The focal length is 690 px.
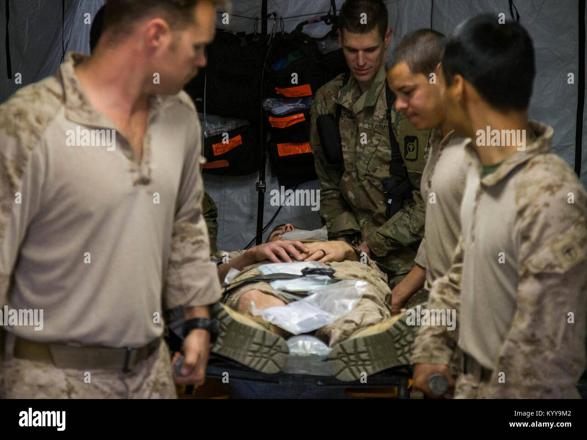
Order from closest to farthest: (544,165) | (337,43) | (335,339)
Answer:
(544,165), (335,339), (337,43)

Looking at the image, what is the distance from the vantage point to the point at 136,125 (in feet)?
4.29

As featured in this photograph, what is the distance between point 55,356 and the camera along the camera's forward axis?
48.9 inches

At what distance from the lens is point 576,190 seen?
1.19 metres

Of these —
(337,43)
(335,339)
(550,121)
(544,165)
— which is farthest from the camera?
(337,43)

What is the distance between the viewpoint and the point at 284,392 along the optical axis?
2967mm

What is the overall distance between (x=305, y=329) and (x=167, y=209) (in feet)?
3.06

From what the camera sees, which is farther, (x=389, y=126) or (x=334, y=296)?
(x=389, y=126)

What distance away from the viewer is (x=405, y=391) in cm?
197

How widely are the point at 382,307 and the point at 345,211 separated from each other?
916 millimetres

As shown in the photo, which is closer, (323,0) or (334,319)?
(334,319)

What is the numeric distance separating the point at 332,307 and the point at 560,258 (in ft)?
3.77

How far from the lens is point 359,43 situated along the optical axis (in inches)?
111

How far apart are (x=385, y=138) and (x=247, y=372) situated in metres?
1.38

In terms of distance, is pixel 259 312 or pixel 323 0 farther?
pixel 323 0

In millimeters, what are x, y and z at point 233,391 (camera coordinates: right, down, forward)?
(-222, 633, 2528)

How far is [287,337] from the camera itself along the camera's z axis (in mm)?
2164

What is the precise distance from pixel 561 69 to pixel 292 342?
5.33 ft

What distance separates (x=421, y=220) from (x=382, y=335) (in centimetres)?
82

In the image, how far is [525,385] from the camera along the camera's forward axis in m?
1.27

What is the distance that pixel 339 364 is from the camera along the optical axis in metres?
1.89

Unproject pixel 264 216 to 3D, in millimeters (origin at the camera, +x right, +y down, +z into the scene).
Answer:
(-153, -21, 3678)
